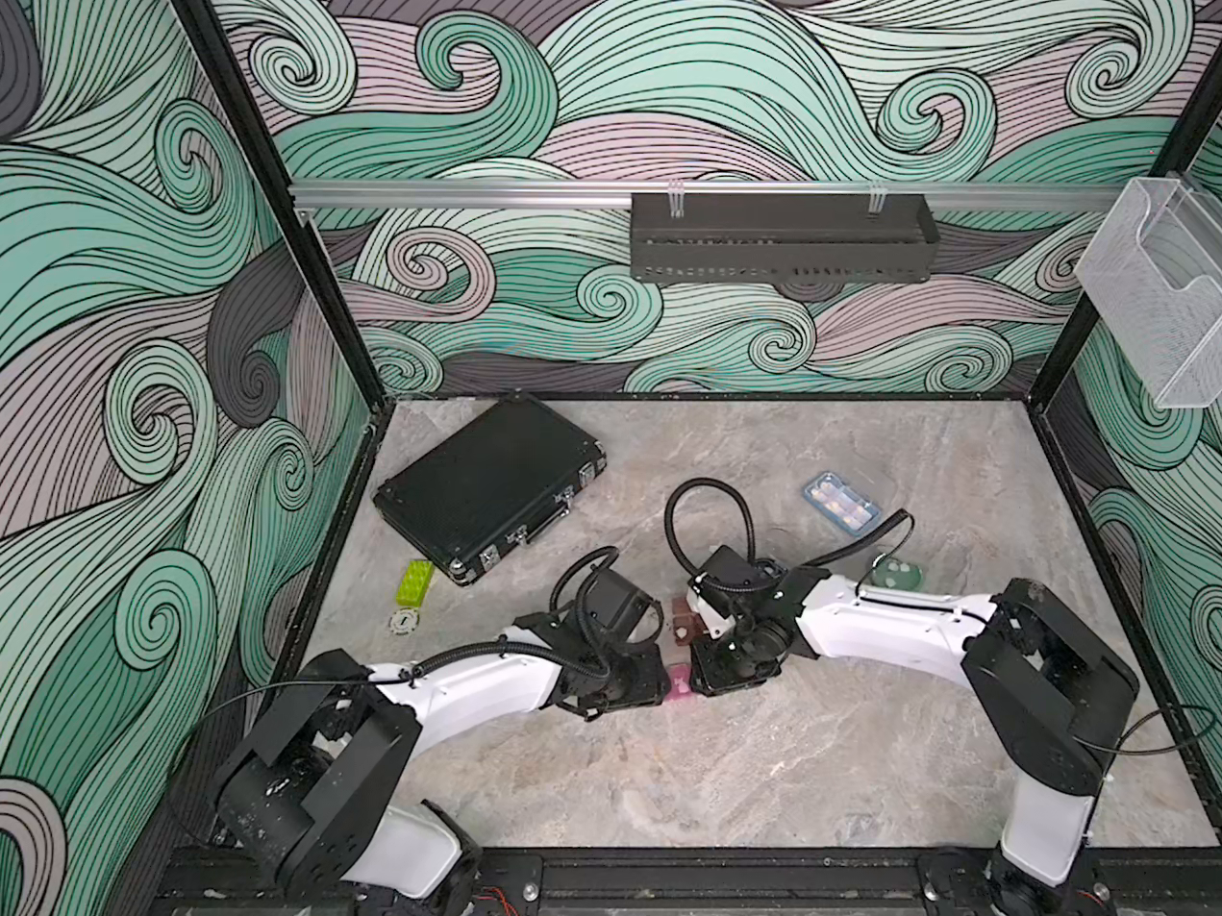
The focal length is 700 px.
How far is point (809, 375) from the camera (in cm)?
125.1
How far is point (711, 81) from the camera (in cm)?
87.0
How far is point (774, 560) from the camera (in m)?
1.006
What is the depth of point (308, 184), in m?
0.964
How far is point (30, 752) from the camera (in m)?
0.612
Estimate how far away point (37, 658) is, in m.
0.621
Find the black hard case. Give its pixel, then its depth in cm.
(470, 500), 104.8 cm
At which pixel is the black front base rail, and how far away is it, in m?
(1155, 888), 0.764 m
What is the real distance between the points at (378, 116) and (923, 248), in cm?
74.4
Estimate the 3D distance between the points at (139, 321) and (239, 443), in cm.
21.0
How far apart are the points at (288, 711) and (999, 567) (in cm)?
91.7
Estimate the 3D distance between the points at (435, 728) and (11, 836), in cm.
42.0
